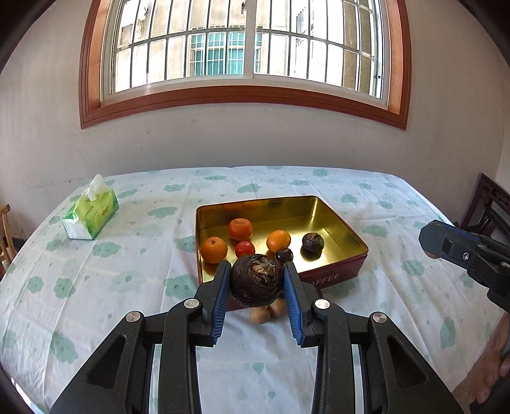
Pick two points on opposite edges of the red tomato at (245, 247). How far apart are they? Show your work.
Actual size ≈ 2.9 cm
Edges: (234, 251), (253, 245)
Apparent size = √((253 - 234)² + (251 - 245)²) = 20 px
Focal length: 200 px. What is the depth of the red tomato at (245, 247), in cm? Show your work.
Depth = focal length · actual size / apparent size = 200 · 2.9 / 20 = 29.0 cm
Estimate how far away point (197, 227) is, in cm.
30.6
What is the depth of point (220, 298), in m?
0.086
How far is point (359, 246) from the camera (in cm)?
26.8
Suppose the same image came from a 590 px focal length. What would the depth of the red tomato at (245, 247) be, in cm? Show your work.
Depth = focal length · actual size / apparent size = 590 · 2.9 / 20 = 85.5 cm
